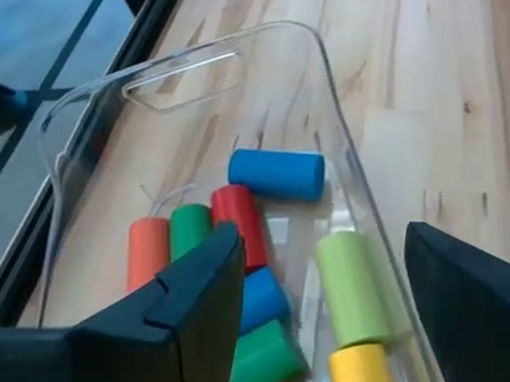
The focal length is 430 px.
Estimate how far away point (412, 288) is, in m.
0.101
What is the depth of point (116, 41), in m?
2.092
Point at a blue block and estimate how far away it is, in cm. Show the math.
Pixel: (283, 174)
Opposite edges: (228, 172), (322, 177)
Apparent size = √((322 − 228)² + (177 − 172)²) = 94 px
True size ≈ 6.4 cm
Distance = focal length × true size ÷ apparent size = 430 × 6.4 ÷ 94 = 29.3 cm
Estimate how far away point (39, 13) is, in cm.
245.9
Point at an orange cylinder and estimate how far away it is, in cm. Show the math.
Pixel: (150, 230)
Opposite edges: (128, 254), (169, 256)
Apparent size = √((169 − 128)² + (256 − 254)²) = 41 px
True size ≈ 2.7 cm
Distance = focal length × true size ÷ apparent size = 430 × 2.7 ÷ 41 = 28.3 cm
